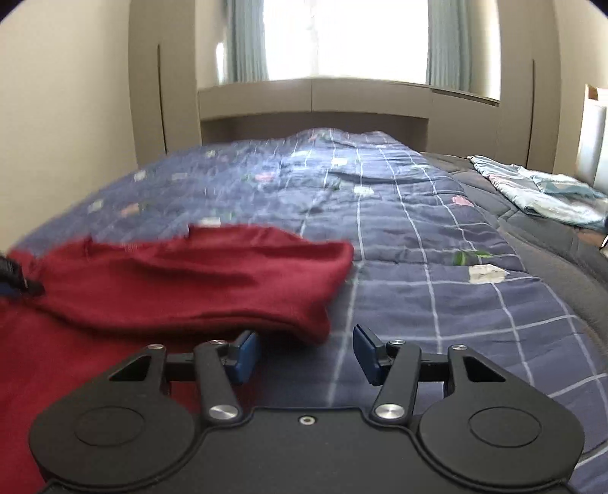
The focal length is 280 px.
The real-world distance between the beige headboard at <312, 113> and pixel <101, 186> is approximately one hundred forty-four centimetres.
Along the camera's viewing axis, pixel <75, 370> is fifteen centimetres out.
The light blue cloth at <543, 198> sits fifty-seven centimetres from the camera.
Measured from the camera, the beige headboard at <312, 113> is one hundred sixty-four centimetres away.
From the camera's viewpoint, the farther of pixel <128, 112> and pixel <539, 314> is pixel <128, 112>.
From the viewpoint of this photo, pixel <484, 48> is one hundred twenty-nine centimetres away.
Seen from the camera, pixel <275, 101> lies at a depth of one hundred forty-nine centimetres.
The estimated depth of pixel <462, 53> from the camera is one hundred forty-eight centimetres.
